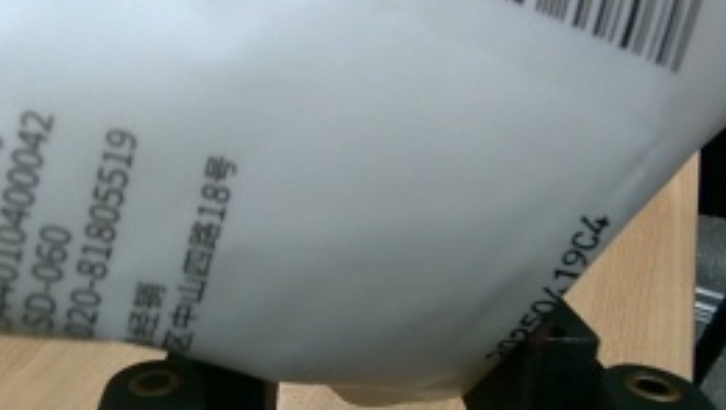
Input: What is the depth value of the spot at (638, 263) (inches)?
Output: 8.9 in
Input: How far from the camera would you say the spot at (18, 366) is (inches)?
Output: 6.8 in
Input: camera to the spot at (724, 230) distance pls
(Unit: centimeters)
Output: 122.1 cm
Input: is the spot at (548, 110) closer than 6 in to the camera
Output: Yes
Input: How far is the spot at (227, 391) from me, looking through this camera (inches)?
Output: 2.8 in
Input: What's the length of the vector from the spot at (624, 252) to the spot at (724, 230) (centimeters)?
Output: 115.5 cm
